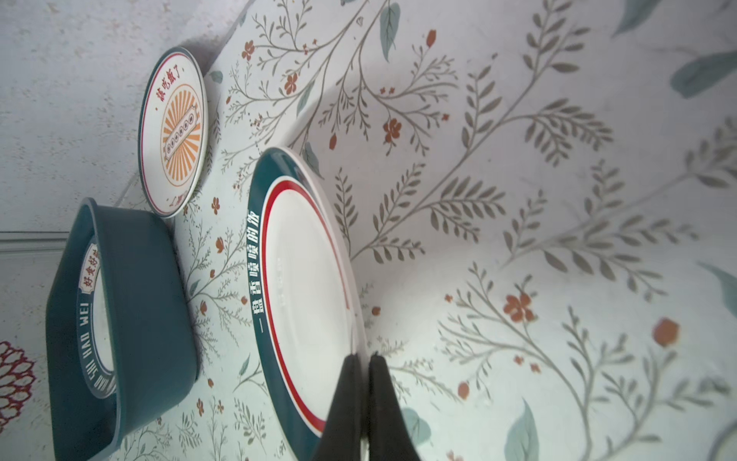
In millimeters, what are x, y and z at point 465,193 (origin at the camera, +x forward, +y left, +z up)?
(135, -52, 15)

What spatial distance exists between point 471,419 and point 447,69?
17.4 centimetres

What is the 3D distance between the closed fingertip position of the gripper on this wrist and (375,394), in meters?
0.023

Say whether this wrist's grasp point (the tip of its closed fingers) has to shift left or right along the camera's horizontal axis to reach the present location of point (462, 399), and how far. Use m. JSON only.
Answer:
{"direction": "right", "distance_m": 0.052}

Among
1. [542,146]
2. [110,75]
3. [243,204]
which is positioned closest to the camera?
[542,146]

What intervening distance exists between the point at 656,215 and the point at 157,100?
471mm

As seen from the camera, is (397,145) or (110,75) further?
(110,75)

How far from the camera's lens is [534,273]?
118 mm

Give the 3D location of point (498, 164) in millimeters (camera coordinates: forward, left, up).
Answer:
(127, -65, 28)

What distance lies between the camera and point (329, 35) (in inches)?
7.41

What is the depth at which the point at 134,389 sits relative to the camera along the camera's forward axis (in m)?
0.226

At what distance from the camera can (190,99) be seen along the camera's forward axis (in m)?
0.295

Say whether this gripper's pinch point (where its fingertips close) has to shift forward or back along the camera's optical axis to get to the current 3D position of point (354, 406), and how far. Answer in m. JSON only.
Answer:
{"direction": "back", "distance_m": 0.026}

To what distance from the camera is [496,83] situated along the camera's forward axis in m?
0.128

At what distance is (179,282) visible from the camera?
0.302 metres

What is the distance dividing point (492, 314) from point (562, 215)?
5.3 centimetres

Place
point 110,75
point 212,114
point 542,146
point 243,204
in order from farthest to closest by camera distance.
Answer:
point 110,75
point 212,114
point 243,204
point 542,146

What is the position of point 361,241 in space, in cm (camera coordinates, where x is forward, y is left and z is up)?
(17.0, 0.3, -1.0)

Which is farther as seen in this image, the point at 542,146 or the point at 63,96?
the point at 63,96

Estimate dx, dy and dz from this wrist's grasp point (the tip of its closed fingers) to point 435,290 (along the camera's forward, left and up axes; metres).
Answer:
(0.049, -0.040, 0.016)

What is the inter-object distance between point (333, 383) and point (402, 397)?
4.5 cm

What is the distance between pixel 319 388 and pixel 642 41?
233 mm

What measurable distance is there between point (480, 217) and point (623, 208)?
0.174ft

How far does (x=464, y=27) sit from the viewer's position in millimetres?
137

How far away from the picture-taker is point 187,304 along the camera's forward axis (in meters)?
0.307

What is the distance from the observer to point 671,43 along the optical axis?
95 mm

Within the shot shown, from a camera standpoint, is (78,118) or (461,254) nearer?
(461,254)
